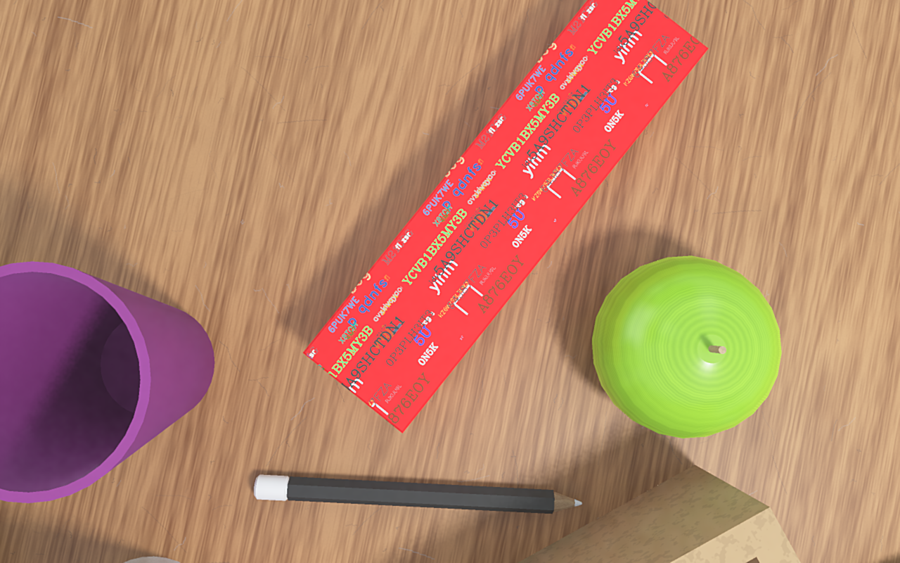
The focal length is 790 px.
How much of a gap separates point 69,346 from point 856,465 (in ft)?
1.05

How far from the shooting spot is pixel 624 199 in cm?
33.2

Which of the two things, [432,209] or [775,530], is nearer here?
[775,530]

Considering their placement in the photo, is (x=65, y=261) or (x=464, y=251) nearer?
(x=464, y=251)

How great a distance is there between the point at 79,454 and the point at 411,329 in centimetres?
12.1

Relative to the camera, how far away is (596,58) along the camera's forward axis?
11.80 inches

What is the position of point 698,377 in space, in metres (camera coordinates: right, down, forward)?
(0.084, 0.033, 0.267)

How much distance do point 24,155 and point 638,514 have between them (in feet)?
0.96

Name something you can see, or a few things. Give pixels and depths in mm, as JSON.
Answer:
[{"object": "pencil", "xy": [410, 494], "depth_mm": 316}]

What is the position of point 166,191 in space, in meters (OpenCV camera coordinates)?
(-0.119, -0.038, 0.330)

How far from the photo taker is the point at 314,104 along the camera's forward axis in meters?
0.33

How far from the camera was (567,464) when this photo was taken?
12.83 inches

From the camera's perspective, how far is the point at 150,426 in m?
0.24

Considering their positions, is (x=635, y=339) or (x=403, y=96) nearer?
(x=635, y=339)

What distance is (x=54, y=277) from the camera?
9.37 inches

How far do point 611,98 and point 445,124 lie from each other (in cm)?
7.2

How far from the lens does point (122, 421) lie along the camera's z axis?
30.7 centimetres

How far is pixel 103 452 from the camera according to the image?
266 millimetres
